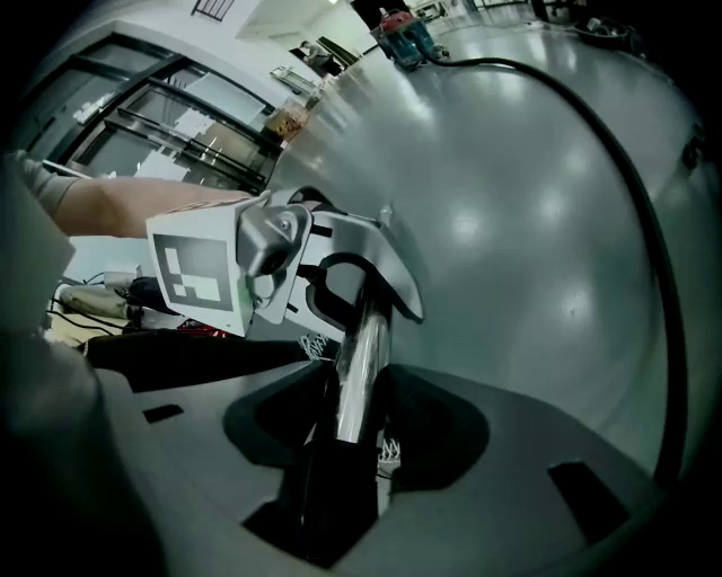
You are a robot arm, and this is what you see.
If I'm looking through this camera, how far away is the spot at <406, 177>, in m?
0.532 metres
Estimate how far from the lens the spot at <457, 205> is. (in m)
0.400 metres
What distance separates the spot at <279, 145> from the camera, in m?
2.176 metres
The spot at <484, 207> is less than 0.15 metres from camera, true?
no
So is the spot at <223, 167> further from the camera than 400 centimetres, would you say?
no
